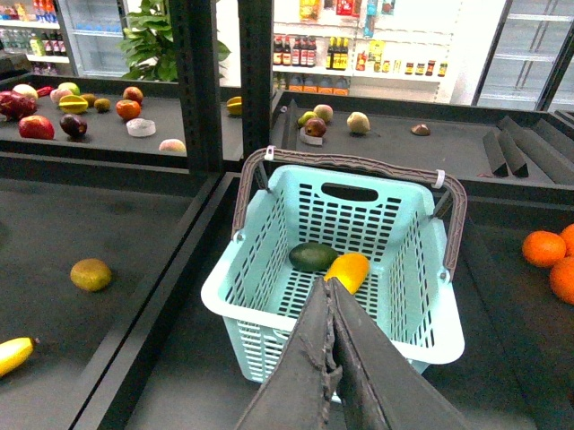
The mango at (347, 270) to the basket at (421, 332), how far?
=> 22.6 centimeters.
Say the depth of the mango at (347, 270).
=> 67.1 centimeters.
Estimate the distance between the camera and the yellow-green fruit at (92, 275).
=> 66.0 centimeters.
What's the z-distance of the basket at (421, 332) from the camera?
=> 45.9 centimeters.
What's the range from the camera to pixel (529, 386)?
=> 53.9 centimeters.
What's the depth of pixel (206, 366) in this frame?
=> 55.1 centimeters.
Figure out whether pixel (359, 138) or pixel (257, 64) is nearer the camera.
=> Pixel (257, 64).
